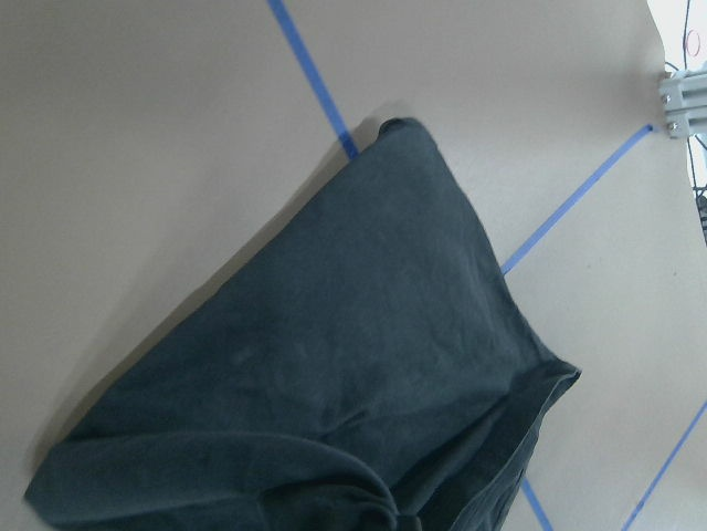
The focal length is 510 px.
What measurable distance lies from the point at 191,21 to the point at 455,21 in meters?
0.209

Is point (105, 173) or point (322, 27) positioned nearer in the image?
point (105, 173)

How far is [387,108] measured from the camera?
0.378m

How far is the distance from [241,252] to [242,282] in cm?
1.9

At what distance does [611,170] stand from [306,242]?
358 mm

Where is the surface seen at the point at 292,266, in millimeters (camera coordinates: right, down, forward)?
(-42, -2, 347)

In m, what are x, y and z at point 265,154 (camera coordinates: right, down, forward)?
(-0.057, -0.074, 0.332)

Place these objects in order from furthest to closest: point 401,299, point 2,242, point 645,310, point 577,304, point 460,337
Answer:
point 645,310 > point 577,304 > point 460,337 > point 401,299 > point 2,242

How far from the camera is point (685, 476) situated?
685 mm

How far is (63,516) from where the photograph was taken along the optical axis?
10.72 inches

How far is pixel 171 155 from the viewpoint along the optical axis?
30.2 centimetres

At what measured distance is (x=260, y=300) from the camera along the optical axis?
335mm

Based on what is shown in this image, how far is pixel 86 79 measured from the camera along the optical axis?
10.83 inches

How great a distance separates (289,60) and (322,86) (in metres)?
0.027

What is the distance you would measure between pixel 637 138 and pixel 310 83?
1.288 ft

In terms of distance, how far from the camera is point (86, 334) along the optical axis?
28.6 centimetres

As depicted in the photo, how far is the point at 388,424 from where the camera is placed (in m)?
0.401

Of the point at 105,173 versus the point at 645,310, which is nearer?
the point at 105,173

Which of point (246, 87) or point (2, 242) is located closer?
point (2, 242)

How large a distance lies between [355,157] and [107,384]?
215 millimetres

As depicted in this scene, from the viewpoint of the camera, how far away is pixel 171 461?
27.7cm

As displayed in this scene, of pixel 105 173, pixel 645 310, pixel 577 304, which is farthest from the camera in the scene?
pixel 645 310

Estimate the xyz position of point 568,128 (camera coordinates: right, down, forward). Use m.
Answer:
(0.203, -0.133, 0.488)
